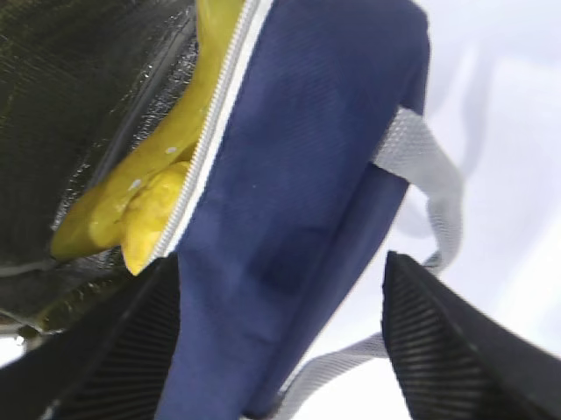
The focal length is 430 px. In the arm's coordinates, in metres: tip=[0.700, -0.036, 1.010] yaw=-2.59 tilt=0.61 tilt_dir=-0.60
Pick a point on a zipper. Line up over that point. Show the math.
Zipper: pixel (238, 63)
Where the gripper would land: (296, 277)
Gap right in the image: about -0.010 m
Gap up in the image: about 0.064 m
Image right, in the arm's axes = (cos(yaw), sin(yaw)) = (cos(-2.59), sin(-2.59)) = (-0.852, -0.524)
Image up, in the arm's axes = (-sin(yaw), cos(yaw)) = (0.524, -0.852)
Move = gap right * image right + gap up * image up = -0.010 * (-0.852, -0.524) + 0.064 * (0.524, -0.852) = (0.042, -0.049) m
Goal = tip + move = (0.700, -0.036) + (0.042, -0.049) = (0.742, -0.085) m
Distance to move = sqrt(0.042^2 + (-0.049)^2) = 0.065 m
Already lined up (within 0.02 m)? 0.065 >= 0.02, so no
